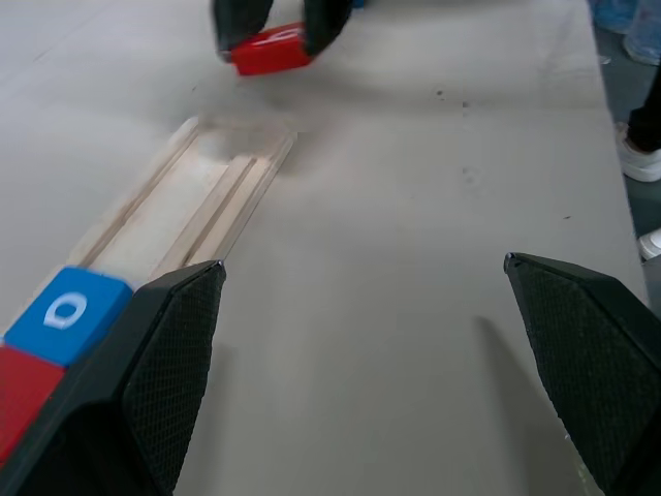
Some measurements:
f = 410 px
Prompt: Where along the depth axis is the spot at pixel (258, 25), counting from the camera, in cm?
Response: It's about 15.7 cm away.

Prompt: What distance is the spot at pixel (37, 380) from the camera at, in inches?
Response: About 4.6 in.

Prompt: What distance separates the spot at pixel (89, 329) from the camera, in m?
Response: I'd estimate 0.126 m.

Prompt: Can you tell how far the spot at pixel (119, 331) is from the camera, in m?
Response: It's about 0.065 m away.

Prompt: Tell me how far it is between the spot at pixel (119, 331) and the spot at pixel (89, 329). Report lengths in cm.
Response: The distance is about 7.5 cm.

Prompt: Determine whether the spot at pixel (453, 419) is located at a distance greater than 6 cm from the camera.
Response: Yes

